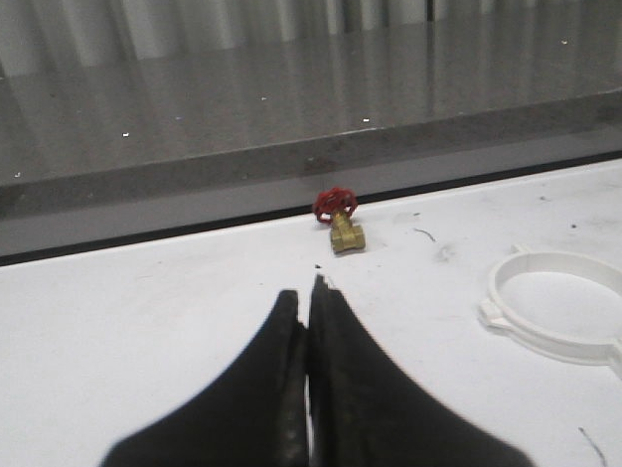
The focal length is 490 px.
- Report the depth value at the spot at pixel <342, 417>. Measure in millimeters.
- 72 mm
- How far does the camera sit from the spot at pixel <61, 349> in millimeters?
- 431 mm
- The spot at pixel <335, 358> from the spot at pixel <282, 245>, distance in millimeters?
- 451 mm
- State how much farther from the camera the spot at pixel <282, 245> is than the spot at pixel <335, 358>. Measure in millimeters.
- 449 mm
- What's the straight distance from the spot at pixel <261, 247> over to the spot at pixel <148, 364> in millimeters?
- 179 mm
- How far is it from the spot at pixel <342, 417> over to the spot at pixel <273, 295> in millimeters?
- 396 mm
